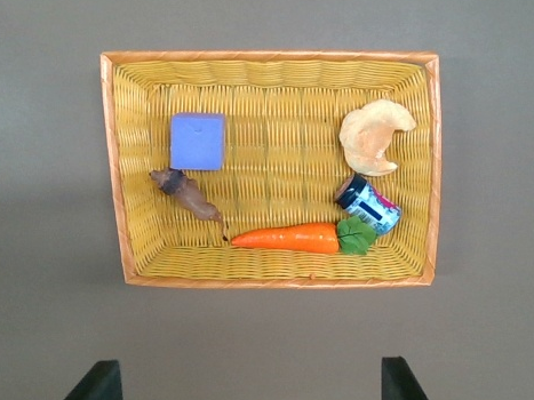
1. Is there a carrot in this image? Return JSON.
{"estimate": true}
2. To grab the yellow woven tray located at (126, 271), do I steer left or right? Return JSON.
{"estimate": "left"}
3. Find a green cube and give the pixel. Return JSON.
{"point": null}
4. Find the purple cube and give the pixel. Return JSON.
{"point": [197, 143]}
